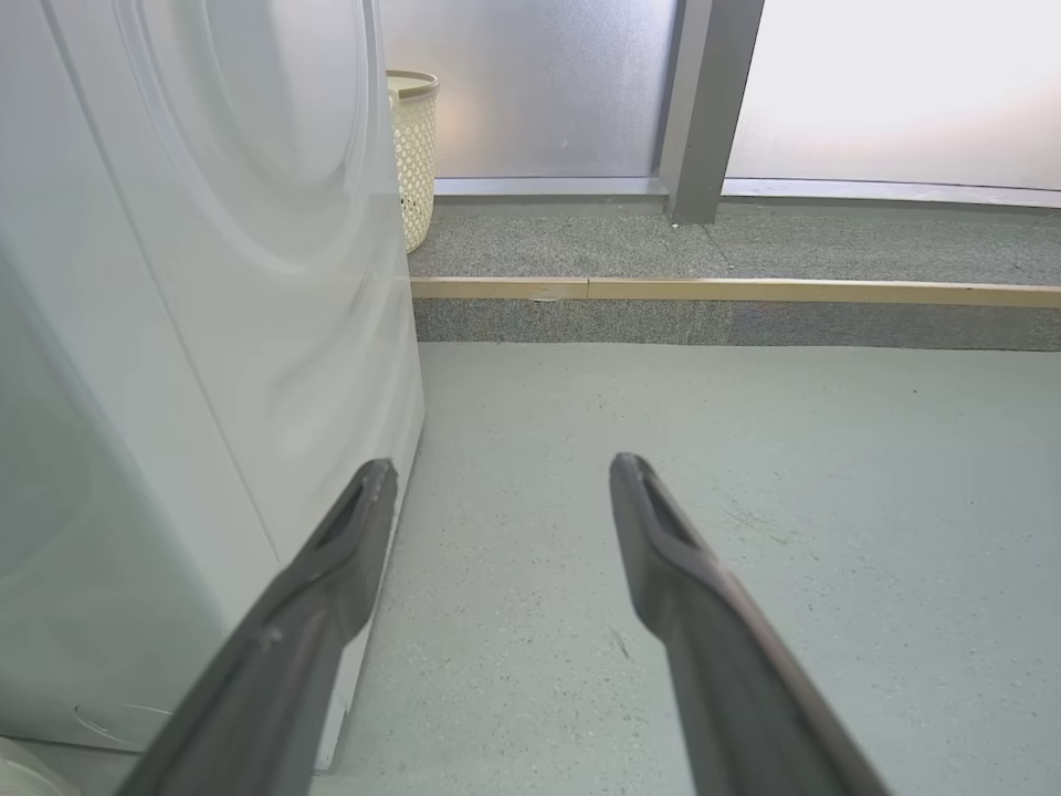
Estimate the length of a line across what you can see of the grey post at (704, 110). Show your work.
Actual span ≈ 12.1 cm
Endpoints: (668, 105), (738, 115)
Apparent span = √((738 - 668)² + (115 - 105)²) = 71 px
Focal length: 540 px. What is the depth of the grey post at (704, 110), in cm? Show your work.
Depth = focal length × actual span / apparent span = 540 × 12.1 / 71 = 92.0 cm
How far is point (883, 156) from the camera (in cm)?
102.8
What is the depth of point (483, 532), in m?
0.623
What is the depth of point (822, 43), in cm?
90.5
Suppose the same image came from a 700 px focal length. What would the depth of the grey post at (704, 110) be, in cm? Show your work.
Depth = focal length × actual span / apparent span = 700 × 12.1 / 71 = 119.3 cm
